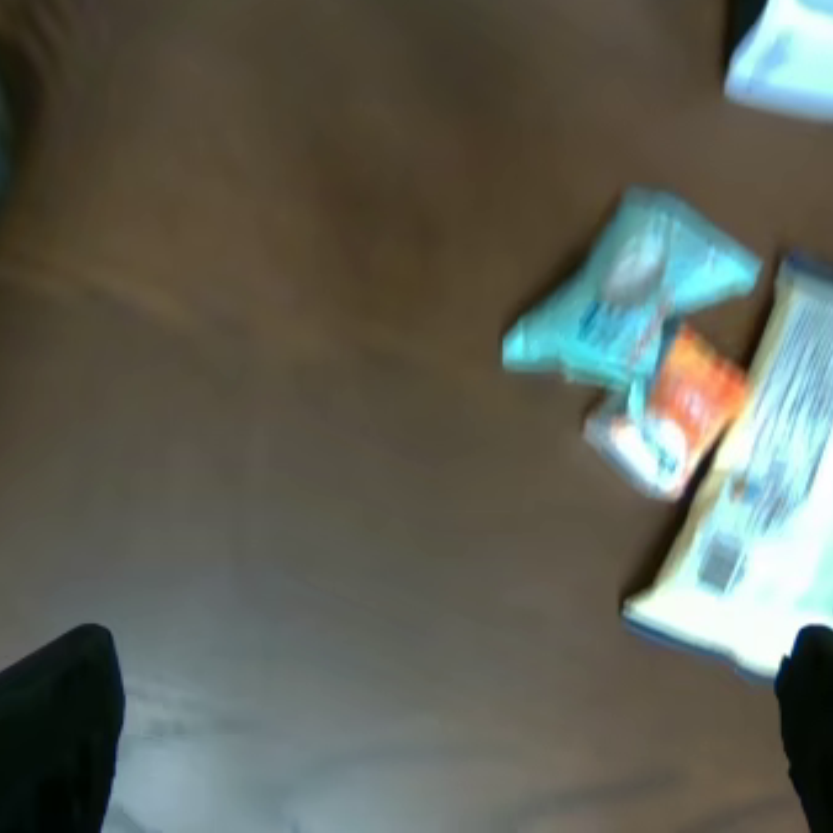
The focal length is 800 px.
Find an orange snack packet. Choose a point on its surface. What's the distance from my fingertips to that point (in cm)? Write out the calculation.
Where the fingertips would meet: at (436, 673), depth ≈ 9.5 cm
Orange snack packet: at (654, 427), depth ≈ 39.7 cm
Forward = object depth − fingertip depth = 39.7 − 9.5 = 30.2 cm
Right of the fingertips ≈ 10.5 cm
Down from the fingertips ≈ -1.5 cm
Distance = √(forward² + right² + down²) = √(30.2² + 10.5² + (-1.5)²) = 32.0 cm
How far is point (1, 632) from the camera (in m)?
0.36
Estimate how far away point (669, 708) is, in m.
0.41
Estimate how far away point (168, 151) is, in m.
0.40
